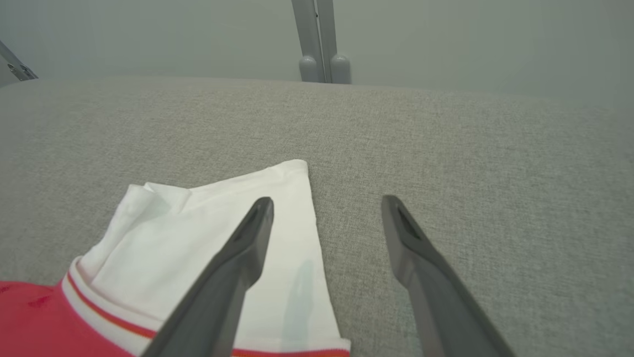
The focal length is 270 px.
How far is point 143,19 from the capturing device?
1.936 feet

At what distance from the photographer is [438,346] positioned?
0.199 feet

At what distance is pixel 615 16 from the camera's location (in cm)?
36.8

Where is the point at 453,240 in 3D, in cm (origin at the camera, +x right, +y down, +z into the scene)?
(7.5, 3.4, 14.8)

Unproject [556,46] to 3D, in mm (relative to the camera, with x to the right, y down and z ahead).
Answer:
(385, -211, 423)

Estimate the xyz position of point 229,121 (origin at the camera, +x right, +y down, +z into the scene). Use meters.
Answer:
(-0.079, -0.051, 0.246)

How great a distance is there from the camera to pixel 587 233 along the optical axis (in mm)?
143

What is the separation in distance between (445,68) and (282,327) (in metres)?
0.533

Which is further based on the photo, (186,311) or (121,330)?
(121,330)

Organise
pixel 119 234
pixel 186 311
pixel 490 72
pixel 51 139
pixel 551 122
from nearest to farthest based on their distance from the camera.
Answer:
1. pixel 186 311
2. pixel 119 234
3. pixel 551 122
4. pixel 51 139
5. pixel 490 72

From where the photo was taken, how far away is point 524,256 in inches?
5.45

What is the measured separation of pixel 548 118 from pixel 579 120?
0.071 ft

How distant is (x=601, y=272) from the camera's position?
5.10 inches

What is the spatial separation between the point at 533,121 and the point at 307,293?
21.5cm

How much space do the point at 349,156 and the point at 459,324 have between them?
14.7 cm

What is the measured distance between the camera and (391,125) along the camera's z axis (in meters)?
0.221

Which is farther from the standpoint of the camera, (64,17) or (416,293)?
(64,17)

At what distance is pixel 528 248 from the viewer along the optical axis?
0.141 meters

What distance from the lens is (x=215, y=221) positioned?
6.43 inches

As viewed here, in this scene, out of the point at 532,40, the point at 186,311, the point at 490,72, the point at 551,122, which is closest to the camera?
the point at 186,311

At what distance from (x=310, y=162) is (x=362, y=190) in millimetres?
45

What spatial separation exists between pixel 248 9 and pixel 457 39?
15.08 inches

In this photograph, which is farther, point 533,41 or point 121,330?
point 533,41
